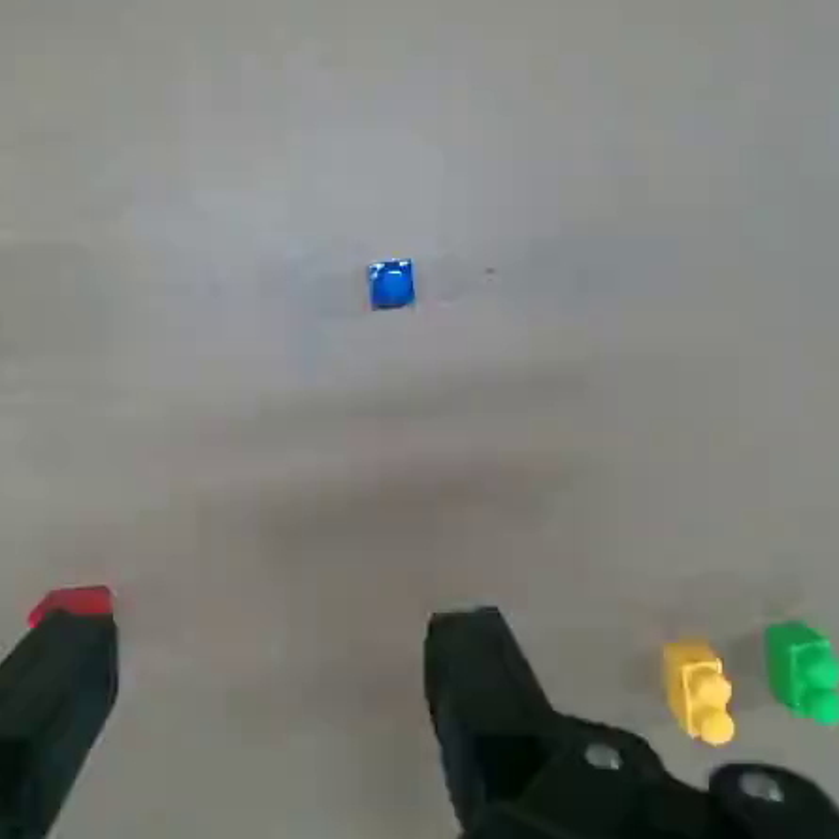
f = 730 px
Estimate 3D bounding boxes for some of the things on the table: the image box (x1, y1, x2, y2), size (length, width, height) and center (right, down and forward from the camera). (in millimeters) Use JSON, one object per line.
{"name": "yellow toy brick", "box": [664, 641, 735, 747], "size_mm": [60, 36, 52], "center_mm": [220, 218, 627]}

